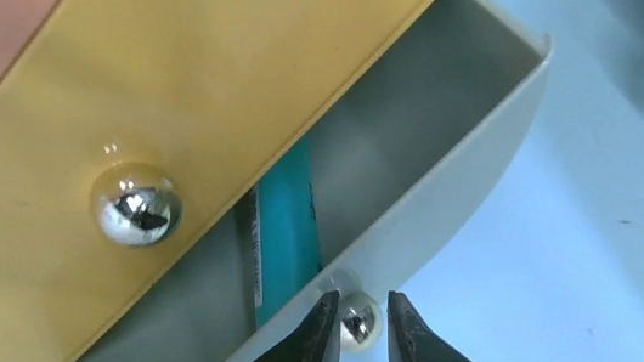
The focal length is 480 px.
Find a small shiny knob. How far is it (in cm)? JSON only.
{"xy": [136, 202], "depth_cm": 11.9}
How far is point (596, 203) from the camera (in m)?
0.20
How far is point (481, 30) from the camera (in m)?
0.14
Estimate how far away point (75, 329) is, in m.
0.17
